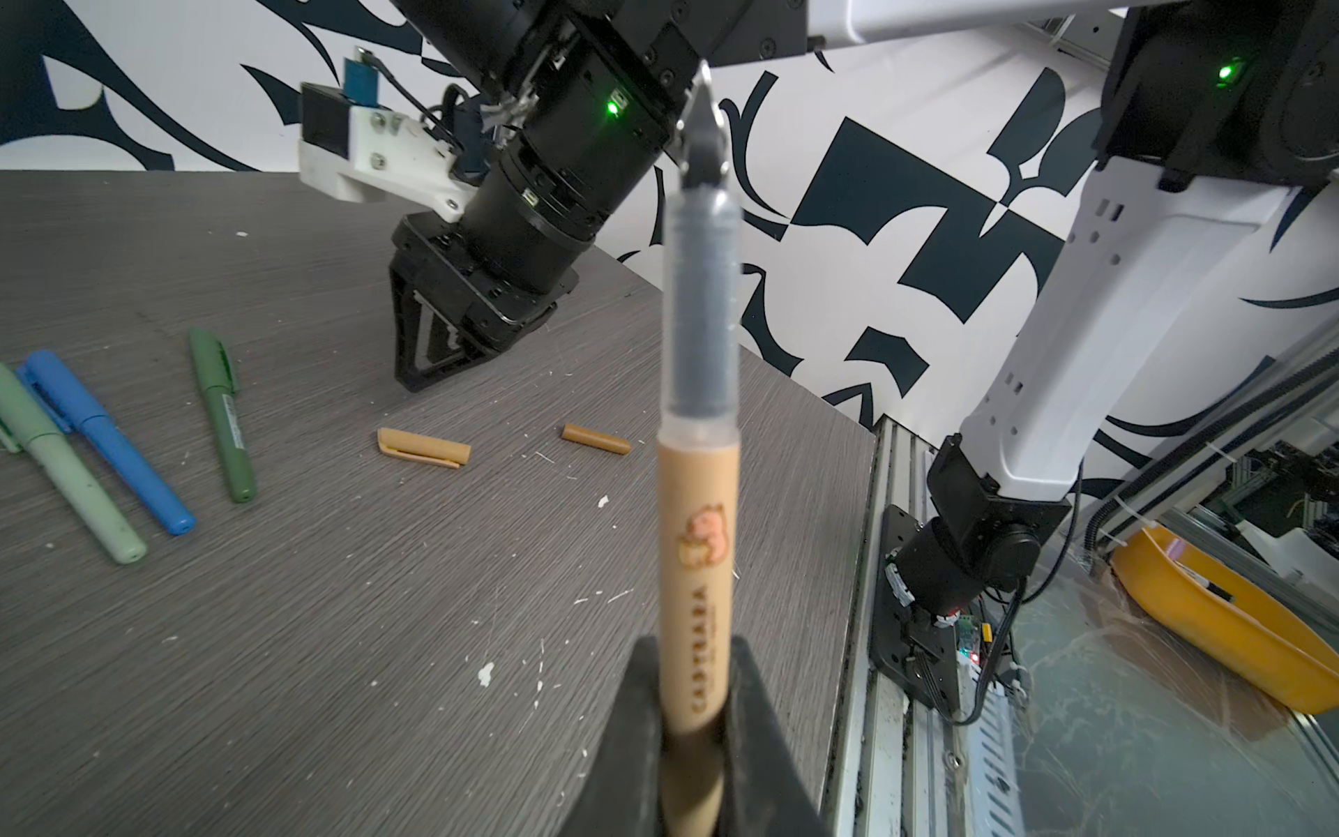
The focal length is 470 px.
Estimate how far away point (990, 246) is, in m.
0.575
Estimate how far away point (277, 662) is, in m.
0.212
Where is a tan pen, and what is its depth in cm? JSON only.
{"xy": [685, 655], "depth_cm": 6.7}
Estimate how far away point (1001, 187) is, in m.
0.551
